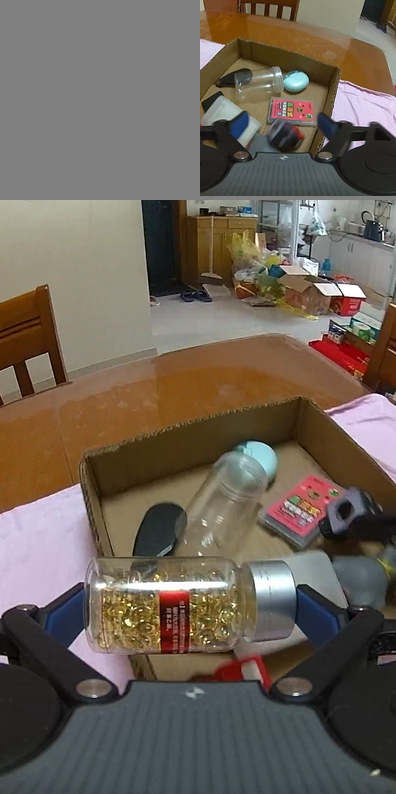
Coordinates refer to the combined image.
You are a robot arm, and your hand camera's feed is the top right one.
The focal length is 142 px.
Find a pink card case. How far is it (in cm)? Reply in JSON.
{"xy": [292, 111], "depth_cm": 25.0}
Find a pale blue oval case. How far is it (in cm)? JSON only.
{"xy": [296, 81], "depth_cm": 29.1}
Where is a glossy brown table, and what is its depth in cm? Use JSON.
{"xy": [288, 32], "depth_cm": 48.0}
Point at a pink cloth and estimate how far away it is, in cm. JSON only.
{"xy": [365, 103], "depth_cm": 29.6}
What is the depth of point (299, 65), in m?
0.308
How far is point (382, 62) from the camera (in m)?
0.416
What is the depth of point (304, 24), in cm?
53.5
